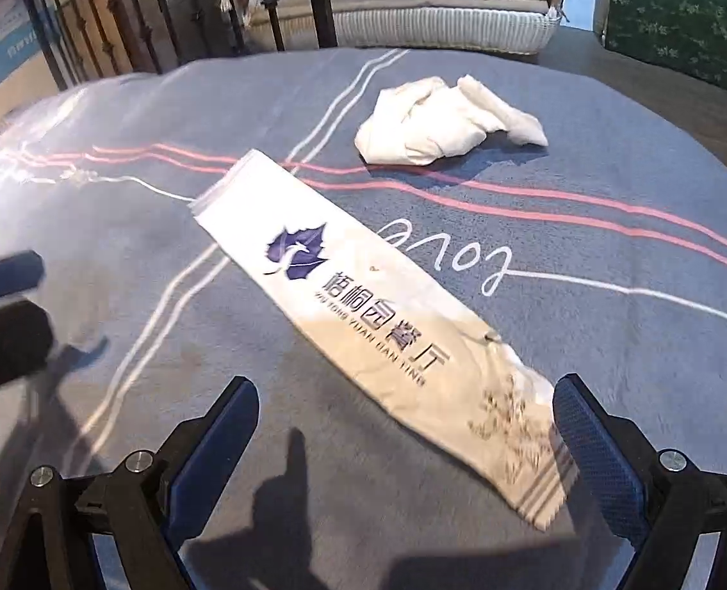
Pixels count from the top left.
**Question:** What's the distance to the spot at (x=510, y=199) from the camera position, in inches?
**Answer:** 7.6 in

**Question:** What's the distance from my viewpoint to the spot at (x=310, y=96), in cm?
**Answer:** 30.7 cm

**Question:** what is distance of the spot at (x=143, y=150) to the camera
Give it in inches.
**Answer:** 12.2 in

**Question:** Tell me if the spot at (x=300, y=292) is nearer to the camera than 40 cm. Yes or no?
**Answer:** yes

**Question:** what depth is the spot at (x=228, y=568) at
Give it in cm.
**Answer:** 11.3 cm

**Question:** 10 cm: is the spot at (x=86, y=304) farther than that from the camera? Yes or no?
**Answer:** yes

